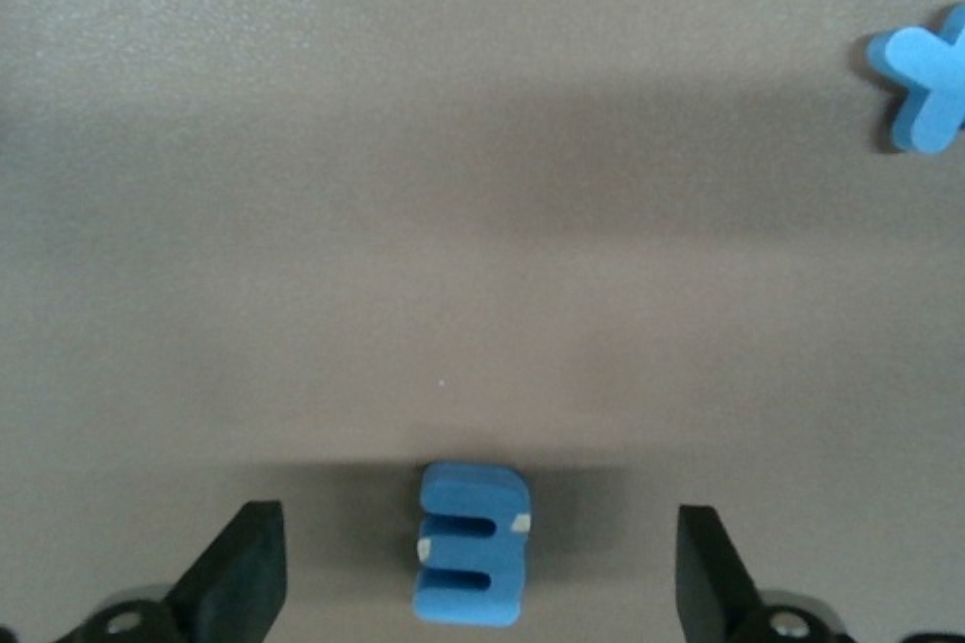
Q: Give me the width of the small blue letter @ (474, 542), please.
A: 2.4 cm
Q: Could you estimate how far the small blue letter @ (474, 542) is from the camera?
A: 16.4 cm
